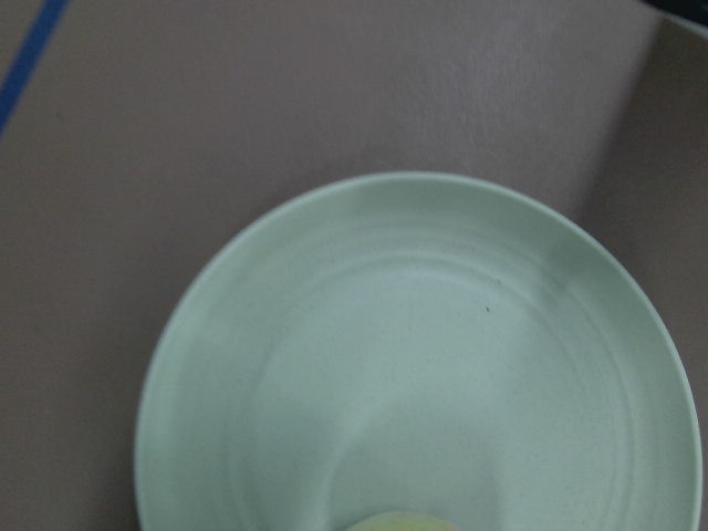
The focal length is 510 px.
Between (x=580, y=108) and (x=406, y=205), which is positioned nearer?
(x=406, y=205)

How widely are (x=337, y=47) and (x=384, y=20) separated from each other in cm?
2.5

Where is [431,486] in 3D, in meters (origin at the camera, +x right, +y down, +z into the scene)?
(0.034, 0.098, 0.224)

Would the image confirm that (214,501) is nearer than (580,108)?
Yes

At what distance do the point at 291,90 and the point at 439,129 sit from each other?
0.071 meters

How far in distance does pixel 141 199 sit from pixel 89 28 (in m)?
0.083

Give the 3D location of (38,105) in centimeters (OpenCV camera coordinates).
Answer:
(-14.3, -7.2, 23.0)

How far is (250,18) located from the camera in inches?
9.29

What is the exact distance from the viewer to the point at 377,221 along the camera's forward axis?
223 millimetres

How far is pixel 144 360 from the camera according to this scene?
0.746 ft

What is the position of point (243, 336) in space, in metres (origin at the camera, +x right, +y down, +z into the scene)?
(-0.048, 0.032, 0.221)

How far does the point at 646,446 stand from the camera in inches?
8.65

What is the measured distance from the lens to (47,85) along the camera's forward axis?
0.231 m

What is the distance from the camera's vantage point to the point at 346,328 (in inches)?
8.96

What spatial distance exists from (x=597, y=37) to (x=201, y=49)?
18.7cm

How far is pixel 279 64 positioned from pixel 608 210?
16.8cm

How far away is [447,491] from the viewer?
0.225 m

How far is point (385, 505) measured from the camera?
22.3 cm

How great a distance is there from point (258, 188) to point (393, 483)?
145 millimetres

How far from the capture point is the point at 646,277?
23.7cm
